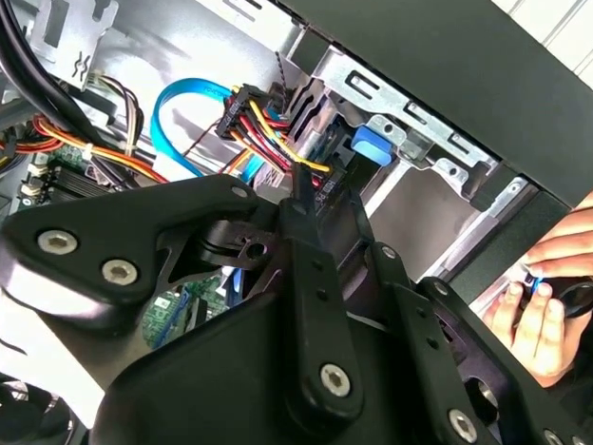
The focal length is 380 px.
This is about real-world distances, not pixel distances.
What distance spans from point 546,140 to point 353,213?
0.254ft

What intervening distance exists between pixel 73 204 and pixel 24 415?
0.344 m

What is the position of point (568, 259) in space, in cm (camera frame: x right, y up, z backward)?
(25.7, -3.4, -35.3)

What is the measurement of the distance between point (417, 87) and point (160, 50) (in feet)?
0.714

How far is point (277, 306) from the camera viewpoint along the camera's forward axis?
84 mm

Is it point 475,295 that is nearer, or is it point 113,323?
point 113,323

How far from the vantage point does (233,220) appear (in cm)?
10.5

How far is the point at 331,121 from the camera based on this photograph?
0.161 metres

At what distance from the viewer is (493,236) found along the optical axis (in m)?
0.162

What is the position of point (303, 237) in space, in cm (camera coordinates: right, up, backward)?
(0.2, -0.4, -10.4)

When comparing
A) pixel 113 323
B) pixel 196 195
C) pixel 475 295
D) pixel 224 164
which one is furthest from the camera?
pixel 224 164

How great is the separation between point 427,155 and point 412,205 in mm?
95

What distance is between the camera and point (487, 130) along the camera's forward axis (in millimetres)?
137

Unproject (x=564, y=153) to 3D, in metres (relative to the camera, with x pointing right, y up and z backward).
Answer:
(0.102, 0.026, -0.143)

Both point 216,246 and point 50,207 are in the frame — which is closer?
point 50,207

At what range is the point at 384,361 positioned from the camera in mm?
84

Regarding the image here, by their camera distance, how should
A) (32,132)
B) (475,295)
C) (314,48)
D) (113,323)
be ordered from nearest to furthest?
(113,323) < (314,48) < (475,295) < (32,132)

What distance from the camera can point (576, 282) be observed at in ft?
1.165

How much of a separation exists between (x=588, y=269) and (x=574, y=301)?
0.132 feet

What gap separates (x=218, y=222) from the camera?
0.337 ft

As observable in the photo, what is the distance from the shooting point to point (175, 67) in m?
0.279

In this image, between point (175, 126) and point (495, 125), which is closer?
point (495, 125)

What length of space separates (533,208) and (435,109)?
64 millimetres
